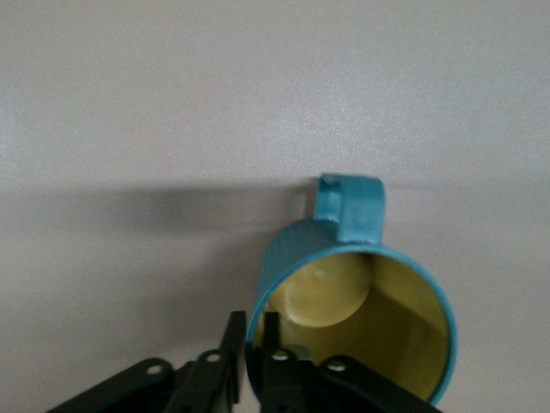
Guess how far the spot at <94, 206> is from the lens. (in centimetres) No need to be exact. 20 cm
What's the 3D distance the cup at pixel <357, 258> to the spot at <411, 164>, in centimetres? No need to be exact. 7 cm
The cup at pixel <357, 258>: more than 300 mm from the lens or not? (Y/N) N
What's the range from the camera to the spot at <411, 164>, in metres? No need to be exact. 0.20 m
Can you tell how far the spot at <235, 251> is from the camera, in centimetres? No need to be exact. 21 cm
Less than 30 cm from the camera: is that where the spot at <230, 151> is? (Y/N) Y
